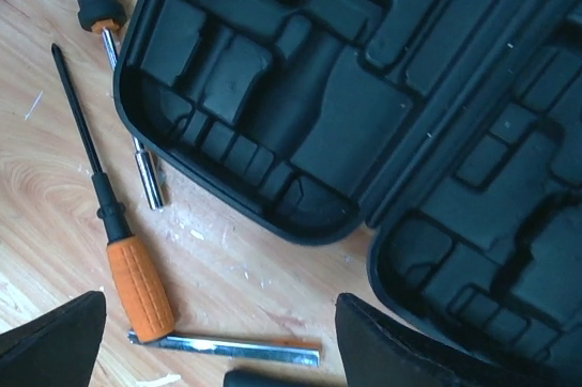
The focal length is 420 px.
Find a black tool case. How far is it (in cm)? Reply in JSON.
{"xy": [414, 117], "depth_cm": 18.4}
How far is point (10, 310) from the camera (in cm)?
30.1
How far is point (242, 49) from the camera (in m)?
0.196
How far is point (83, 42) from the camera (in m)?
0.242
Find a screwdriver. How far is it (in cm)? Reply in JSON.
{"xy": [140, 291], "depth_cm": 24.2}
